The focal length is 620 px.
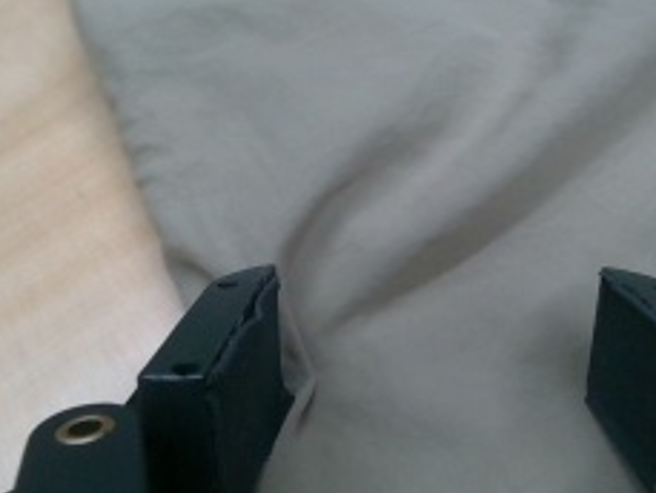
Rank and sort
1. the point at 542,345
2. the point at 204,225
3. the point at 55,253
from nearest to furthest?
the point at 542,345 → the point at 204,225 → the point at 55,253

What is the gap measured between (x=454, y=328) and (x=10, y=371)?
8.6 centimetres

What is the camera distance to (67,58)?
0.166 meters

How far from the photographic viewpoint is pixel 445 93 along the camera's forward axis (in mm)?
126

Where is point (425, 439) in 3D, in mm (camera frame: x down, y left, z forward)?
(28, -14, 88)

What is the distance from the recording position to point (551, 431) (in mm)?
86

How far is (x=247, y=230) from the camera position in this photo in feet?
0.364

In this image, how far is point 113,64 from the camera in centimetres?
15.2

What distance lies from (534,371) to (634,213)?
0.035 m

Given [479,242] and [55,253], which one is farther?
[55,253]

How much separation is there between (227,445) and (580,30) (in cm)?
11.5

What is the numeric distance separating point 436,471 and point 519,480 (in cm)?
1.2

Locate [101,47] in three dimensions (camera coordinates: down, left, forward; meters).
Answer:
(-0.048, 0.055, 0.158)

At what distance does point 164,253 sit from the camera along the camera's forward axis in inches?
4.72

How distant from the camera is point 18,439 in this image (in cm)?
11.6

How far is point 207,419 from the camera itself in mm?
71

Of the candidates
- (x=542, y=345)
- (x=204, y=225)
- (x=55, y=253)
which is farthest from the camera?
(x=55, y=253)

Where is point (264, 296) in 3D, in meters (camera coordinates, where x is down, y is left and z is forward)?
(0.007, 0.009, 0.091)

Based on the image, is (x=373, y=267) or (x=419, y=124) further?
(x=419, y=124)

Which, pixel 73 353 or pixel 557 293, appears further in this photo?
pixel 73 353

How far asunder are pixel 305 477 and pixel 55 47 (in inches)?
5.31

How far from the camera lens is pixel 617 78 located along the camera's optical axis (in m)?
0.124

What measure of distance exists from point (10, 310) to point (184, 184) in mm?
45
